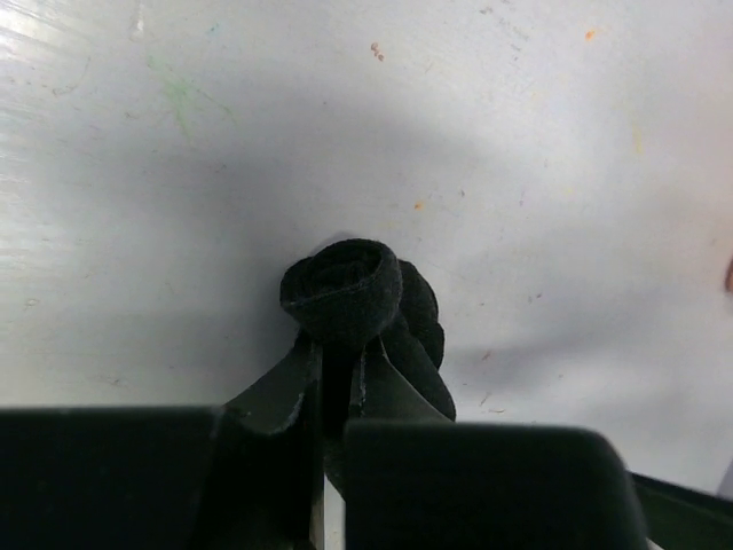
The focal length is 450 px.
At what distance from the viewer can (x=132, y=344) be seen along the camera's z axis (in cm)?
13.4

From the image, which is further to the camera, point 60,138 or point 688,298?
point 688,298

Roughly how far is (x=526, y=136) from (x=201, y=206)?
0.445ft

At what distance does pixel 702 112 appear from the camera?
0.25 m

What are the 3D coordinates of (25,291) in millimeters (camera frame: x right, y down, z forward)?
(-89, 4, 116)

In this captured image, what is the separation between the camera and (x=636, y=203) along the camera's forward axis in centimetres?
24.8

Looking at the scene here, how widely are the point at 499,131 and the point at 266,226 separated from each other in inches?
4.06

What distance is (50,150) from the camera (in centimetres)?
10.9

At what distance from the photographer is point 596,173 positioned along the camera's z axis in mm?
221

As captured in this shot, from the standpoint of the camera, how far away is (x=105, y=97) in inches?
4.40

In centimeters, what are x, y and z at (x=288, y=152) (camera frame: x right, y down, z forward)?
(-2.4, -3.9, 14.0)

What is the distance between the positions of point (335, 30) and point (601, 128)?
0.14 meters

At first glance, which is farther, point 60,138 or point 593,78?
point 593,78

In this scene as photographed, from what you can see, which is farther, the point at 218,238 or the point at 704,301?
the point at 704,301

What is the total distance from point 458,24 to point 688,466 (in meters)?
0.51

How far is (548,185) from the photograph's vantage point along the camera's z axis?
205 mm

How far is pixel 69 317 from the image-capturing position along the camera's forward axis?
0.12 metres

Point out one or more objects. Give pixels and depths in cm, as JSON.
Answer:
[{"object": "black ankle sock", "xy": [344, 292], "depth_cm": 12.0}]
